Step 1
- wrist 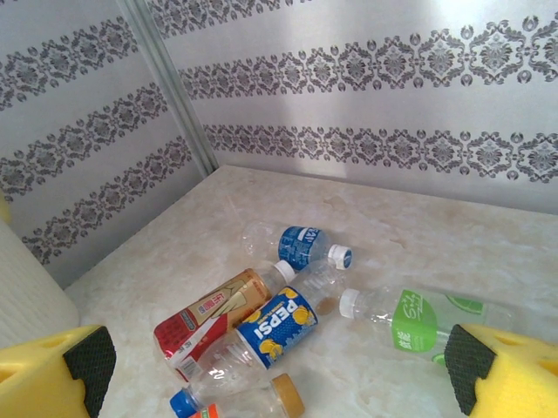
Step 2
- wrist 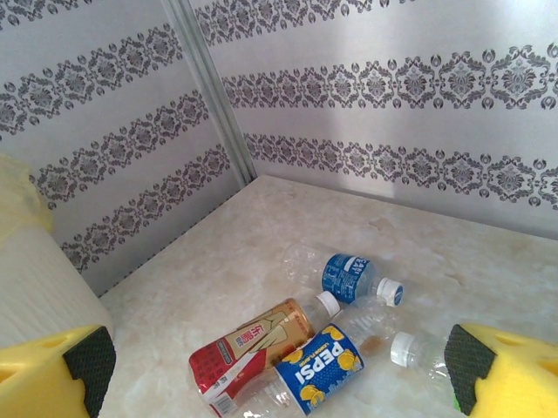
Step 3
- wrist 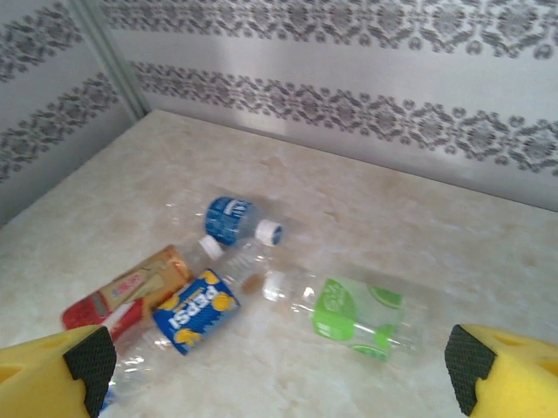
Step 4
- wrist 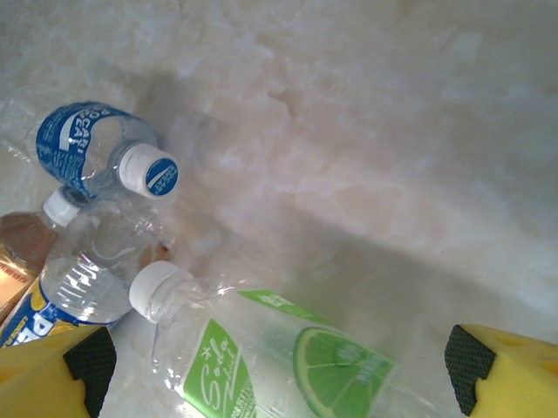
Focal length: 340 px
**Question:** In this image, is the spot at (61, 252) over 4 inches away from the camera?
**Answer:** Yes.

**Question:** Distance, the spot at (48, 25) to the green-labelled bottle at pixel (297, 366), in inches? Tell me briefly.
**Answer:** Around 17.5 inches, point to point.

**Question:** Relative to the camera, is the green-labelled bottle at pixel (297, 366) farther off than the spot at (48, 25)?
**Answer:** No.

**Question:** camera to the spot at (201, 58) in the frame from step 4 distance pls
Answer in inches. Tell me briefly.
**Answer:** 10.2 inches or so.

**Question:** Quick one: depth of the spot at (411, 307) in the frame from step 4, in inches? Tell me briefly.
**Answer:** Depth: 6.5 inches.

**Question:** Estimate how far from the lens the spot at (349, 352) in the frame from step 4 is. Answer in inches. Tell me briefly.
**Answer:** Depth: 5.2 inches.

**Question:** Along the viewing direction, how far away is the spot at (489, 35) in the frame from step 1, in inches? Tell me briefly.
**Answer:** Depth: 15.1 inches.

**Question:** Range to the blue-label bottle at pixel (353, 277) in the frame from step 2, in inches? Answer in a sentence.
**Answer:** I'd say 16.3 inches.

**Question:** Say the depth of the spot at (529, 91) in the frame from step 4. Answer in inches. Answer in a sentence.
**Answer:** It's 6.3 inches away.

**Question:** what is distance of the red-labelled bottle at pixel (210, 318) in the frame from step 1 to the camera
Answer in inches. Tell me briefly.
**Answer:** Close to 15.3 inches.

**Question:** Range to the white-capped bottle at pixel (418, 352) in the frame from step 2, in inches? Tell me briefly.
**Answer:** Approximately 13.3 inches.

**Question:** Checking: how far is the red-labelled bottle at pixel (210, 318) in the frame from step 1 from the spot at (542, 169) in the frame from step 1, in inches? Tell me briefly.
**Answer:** Roughly 17.8 inches.

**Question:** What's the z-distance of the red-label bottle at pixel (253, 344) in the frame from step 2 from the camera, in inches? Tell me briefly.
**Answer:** Somewhere near 14.6 inches.

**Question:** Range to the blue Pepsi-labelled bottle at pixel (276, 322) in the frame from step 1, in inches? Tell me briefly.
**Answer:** Somewhere near 14.4 inches.

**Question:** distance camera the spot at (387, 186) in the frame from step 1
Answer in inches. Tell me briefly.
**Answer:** Estimated at 23.7 inches.

